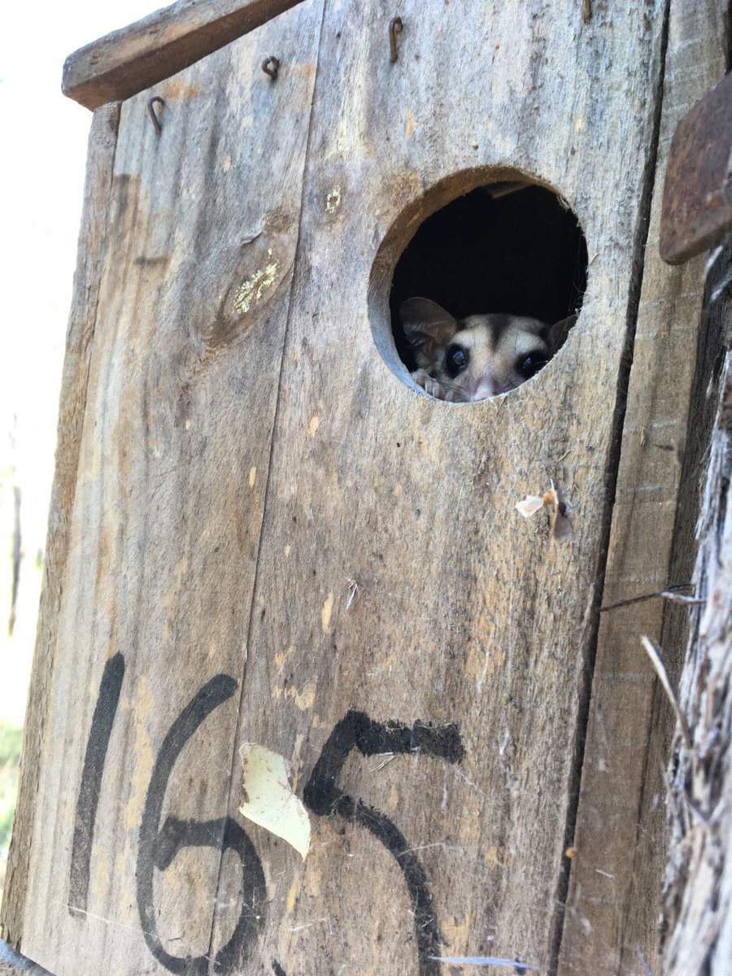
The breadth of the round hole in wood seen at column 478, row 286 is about 5.3 centimetres.
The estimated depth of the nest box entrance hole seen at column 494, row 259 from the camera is 37.4 centimetres.
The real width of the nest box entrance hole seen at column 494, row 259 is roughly 5.1 centimetres.
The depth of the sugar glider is 37.1 centimetres.
